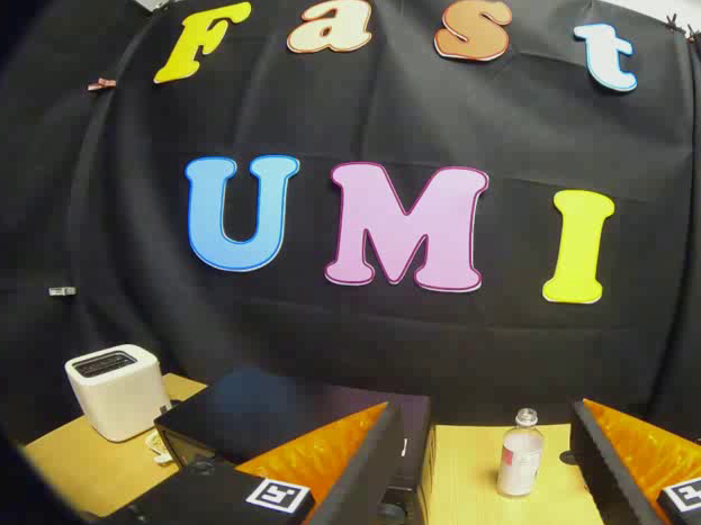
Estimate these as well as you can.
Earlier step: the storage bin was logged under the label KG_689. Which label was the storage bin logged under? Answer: KG_689
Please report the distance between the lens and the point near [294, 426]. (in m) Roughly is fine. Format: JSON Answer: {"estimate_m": 0.40}
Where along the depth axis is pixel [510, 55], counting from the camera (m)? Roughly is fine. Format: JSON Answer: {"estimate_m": 0.73}
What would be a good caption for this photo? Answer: A gripper's view of a tabletop beneath colourful letters spelling "Fast UMI".
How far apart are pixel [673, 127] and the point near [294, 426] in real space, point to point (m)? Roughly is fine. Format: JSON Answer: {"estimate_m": 1.16}
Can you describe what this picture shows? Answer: A gripper with orange fingers faces a table holding a white toaster, a dark box-like object and a small bottle, with colourful letters on a black cloth behind.
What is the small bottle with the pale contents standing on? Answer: It is standing on a yellowish wooden surface.
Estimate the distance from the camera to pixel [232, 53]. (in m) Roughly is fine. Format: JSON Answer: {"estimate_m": 0.89}
